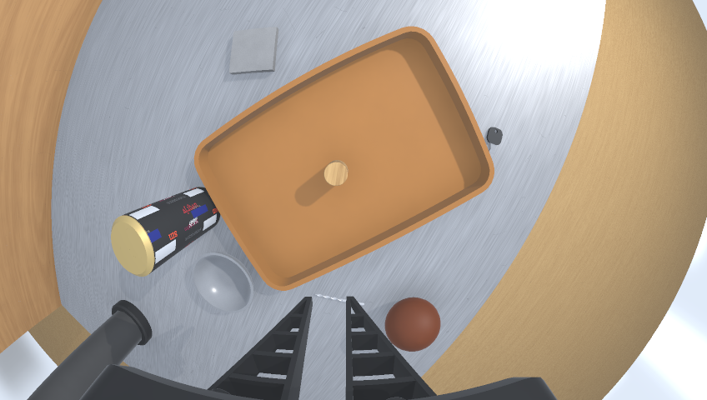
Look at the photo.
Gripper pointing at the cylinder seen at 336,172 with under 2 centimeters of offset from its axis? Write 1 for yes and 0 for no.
0
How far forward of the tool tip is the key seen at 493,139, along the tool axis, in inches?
7.1 inches
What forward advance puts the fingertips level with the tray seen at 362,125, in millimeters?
181 millimeters
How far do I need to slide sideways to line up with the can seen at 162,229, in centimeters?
14.3 centimeters left
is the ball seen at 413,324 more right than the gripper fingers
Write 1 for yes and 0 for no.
1
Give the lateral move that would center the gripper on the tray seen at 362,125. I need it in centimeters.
2.4 centimeters right
